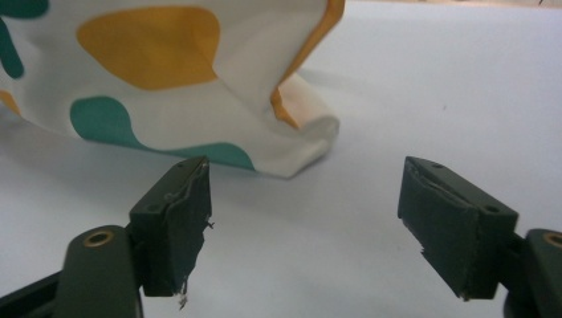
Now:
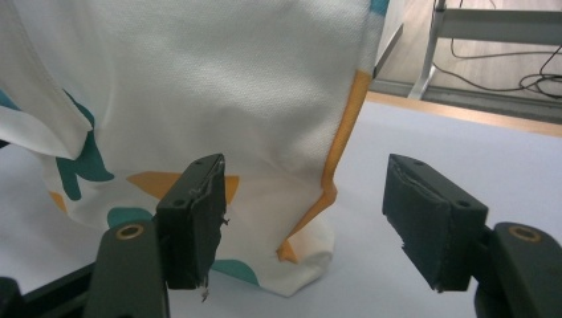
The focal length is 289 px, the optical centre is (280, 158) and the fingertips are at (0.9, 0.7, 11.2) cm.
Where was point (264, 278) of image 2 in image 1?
[259, 159]
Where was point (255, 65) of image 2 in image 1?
out of view
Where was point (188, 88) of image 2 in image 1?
out of view
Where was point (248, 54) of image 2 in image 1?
out of view
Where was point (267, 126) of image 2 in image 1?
out of view
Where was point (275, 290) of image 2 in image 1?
[272, 172]
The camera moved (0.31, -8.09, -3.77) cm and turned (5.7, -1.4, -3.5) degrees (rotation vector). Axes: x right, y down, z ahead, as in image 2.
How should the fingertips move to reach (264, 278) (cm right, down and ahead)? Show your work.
Match in image 1: (259, 159)
Lens distortion: small
Corrected for the turn = (259, 159) rotated by (-5.7, 1.4, 3.5) degrees = (265, 187)
Parallax in y = 187 - 278 = -91 px
Pixels from centre = 187 - 158 = 29 px
Depth = (focal length * move down - pixels from centre * move ahead) / parallax = (289 * (-8.09) - 29 * (-3.77)) / (-91) = (-2338.01 - (-109.33)) / (-91) = -2228.68 / (-91) = 24.5 cm
Right of the camera = (x - centre x) * depth / focal length = (264 - 280) * 24.5 / 289 = -1.4 cm
Down from the camera = (y - centre y) * depth / focal length = (278 - 158) * 24.5 / 289 = 10.2 cm
From the fingertips = (right, down, depth) - fingertips = (-1.4, 10.2, 24.5) - (0.9, 0.7, 11.2) = (-2.3, 9.5, 13.3) cm
Between the fingers? no
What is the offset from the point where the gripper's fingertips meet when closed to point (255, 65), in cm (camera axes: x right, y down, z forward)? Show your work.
Match in image 1: out of view, so can't triangulate
Depth by eye ≈ 13.3 cm
Right of the camera = (x - centre x) * depth / focal length = (255 - 280) * 13.3 / 289 = -1.2 cm
Down from the camera = (y - centre y) * depth / focal length = (65 - 158) * 13.3 / 289 = -4.3 cm
From the fingertips = (right, down, depth) - fingertips = (-1.2, -4.3, 13.3) - (0.9, 0.7, 11.2) = (-2.1, -5.0, 2.1) cm
Between the fingers? no
